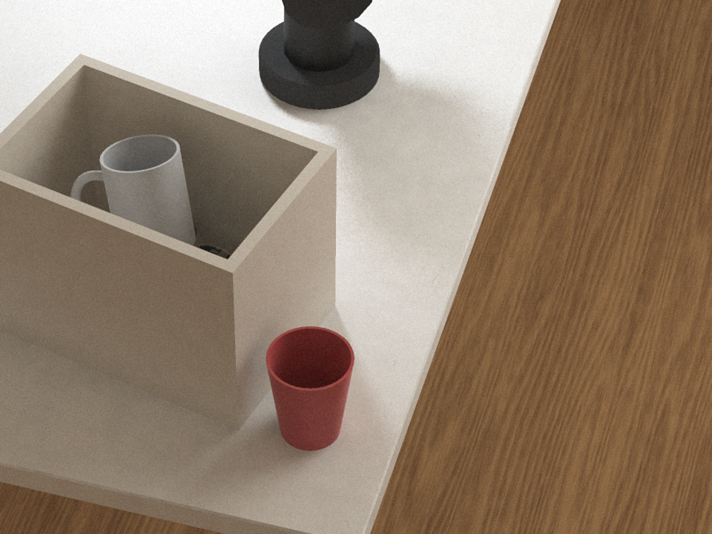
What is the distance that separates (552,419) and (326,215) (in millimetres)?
1065

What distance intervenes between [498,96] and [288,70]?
0.803 feet

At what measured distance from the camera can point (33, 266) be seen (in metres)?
2.28

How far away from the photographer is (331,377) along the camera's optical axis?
2.28 m

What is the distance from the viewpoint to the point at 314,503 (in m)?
2.22

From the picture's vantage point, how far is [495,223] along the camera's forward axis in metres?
3.57

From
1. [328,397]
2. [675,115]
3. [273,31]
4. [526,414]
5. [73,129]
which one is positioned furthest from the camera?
[675,115]

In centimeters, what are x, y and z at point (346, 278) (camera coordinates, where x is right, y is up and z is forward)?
(-1.0, -1.2, 244.2)

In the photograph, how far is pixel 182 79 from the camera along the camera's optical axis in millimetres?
2674

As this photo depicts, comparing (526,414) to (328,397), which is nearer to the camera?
(328,397)

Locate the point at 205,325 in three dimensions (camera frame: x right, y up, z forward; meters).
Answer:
(-0.145, -0.056, 2.204)

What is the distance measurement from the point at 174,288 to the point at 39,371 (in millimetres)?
228

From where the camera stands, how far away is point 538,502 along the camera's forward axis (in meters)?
3.17

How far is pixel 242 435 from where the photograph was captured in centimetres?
228.2

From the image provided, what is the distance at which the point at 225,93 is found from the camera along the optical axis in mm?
2656

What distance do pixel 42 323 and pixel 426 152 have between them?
506 mm

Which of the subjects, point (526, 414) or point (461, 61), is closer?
point (461, 61)
